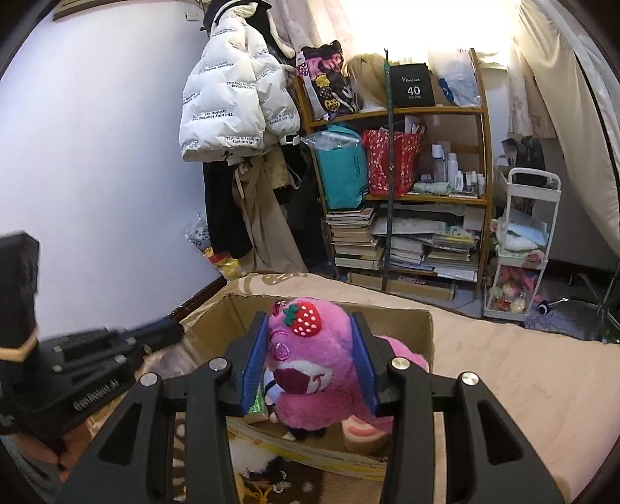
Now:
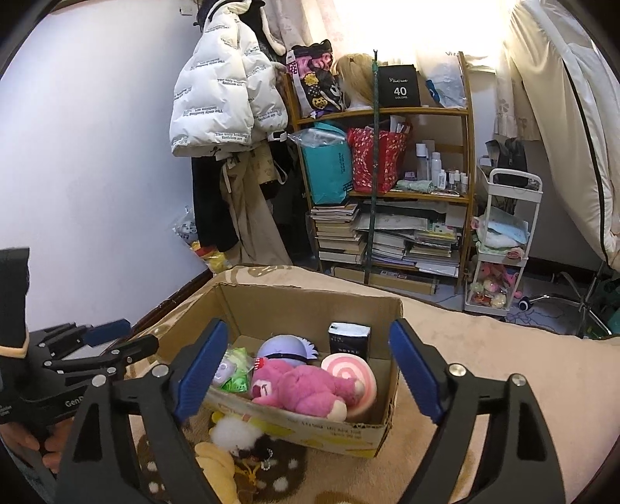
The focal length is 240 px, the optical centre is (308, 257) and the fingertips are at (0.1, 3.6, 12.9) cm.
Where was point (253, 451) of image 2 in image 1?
[265, 474]
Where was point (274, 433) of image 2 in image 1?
[289, 456]
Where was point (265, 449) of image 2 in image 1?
[278, 471]
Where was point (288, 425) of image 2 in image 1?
[304, 453]
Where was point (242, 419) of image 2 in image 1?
[253, 442]
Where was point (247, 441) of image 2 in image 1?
[258, 463]
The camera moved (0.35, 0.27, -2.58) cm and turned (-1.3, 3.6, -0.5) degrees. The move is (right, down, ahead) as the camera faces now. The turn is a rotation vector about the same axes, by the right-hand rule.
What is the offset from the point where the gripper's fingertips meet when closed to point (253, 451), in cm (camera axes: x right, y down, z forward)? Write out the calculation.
Match in image 1: (265, 474)
Lens distortion: too large to triangulate
Estimated depth ~ 18.2 cm
Right of the camera ~ -5.7 cm
Down from the camera ~ 20.1 cm
Offset = (right, down, depth) - fingertips = (-5.7, 20.1, 18.2) - (0.1, 3.6, 12.9) = (-5.8, 16.5, 5.3) cm
If I closed now, would that point be between the fingertips? no
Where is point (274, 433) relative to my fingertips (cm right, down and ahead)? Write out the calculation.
Match in image 1: (289, 456)
Lens distortion: too large to triangulate
Estimated depth ~ 19.7 cm
Right of the camera ~ -3.5 cm
Down from the camera ~ 18.2 cm
Offset = (right, down, depth) - fingertips = (-3.5, 18.2, 19.7) - (0.1, 3.6, 12.9) = (-3.6, 14.6, 6.8) cm
If I closed now, would that point be between the fingertips? no
